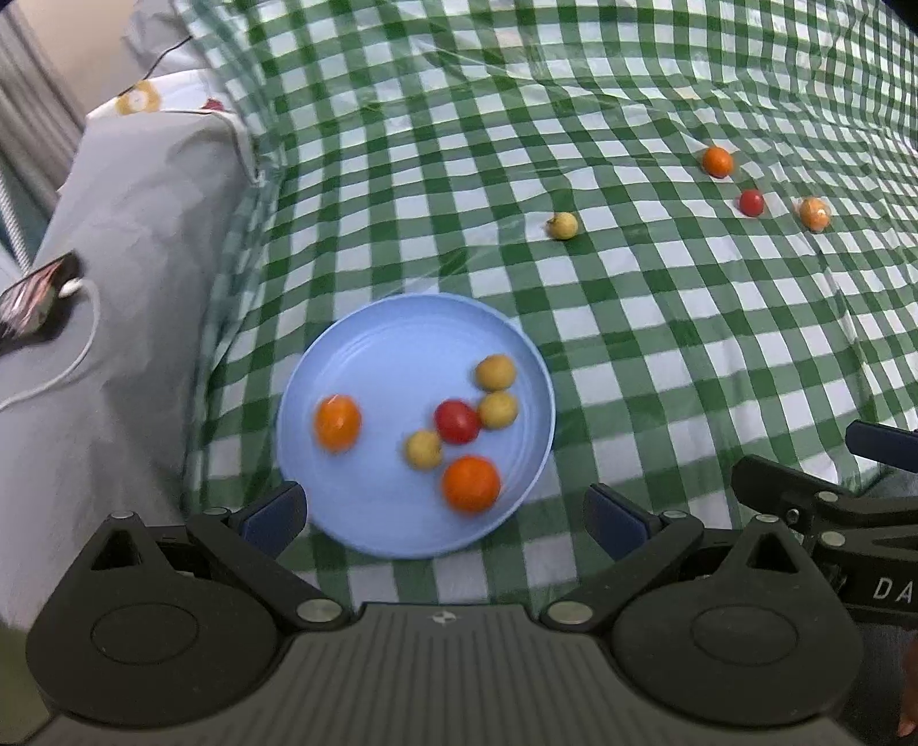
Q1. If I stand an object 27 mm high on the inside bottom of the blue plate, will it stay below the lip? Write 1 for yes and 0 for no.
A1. 0

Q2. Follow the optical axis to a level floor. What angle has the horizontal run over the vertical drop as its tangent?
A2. 27°.

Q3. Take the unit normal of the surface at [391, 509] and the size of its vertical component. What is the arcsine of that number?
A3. 85°.

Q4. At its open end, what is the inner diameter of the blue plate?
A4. 186 mm.

